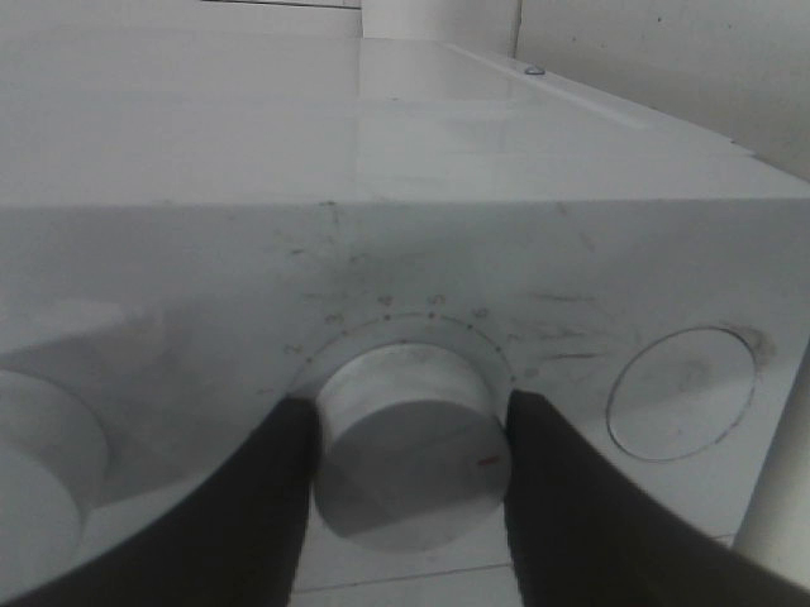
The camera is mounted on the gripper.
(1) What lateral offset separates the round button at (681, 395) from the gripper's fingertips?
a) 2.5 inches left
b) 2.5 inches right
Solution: b) 2.5 inches right
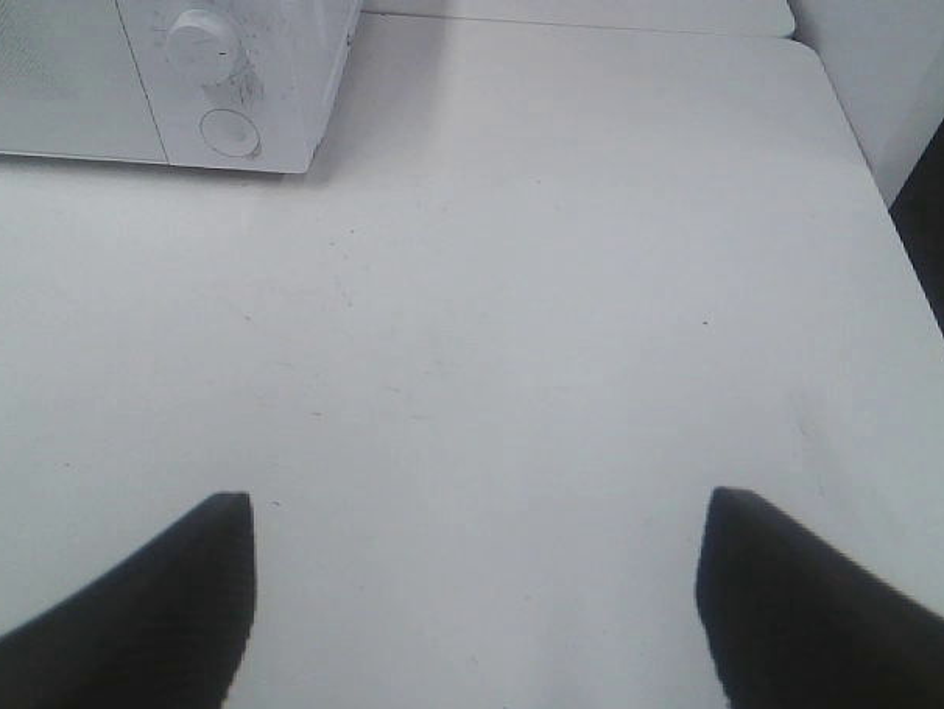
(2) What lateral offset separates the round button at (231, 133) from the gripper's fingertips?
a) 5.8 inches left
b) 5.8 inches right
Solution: a) 5.8 inches left
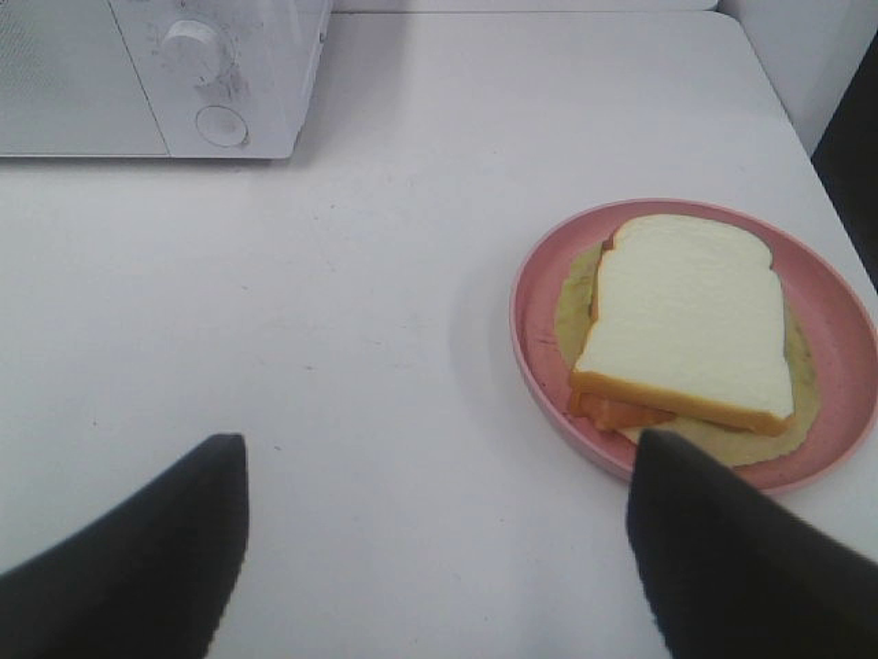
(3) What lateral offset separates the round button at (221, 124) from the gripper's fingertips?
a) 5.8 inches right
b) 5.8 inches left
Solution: b) 5.8 inches left
